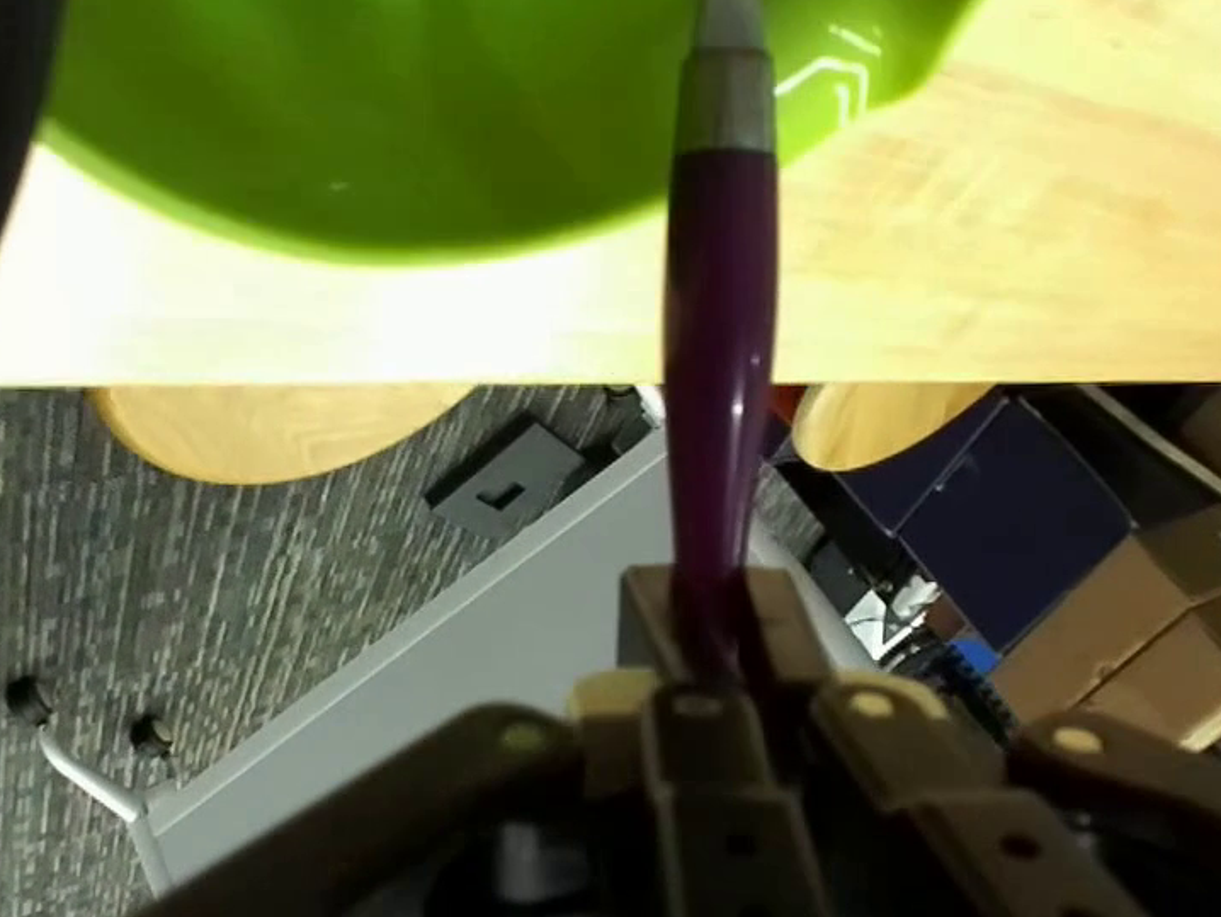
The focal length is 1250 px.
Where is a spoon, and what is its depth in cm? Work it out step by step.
Position in the image: (723, 303)
Edge pixels: (665, 294), (776, 296)
Span in pixels = sqrt((776 - 665)^2 + (296 - 294)^2) = 111 px
Real span: about 1.3 cm
Depth = focal length * real span / span in pixels = 1250 * 1.3 / 111 = 14.6 cm
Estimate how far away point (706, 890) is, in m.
0.09
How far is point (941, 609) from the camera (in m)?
2.56
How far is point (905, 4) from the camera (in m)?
0.18
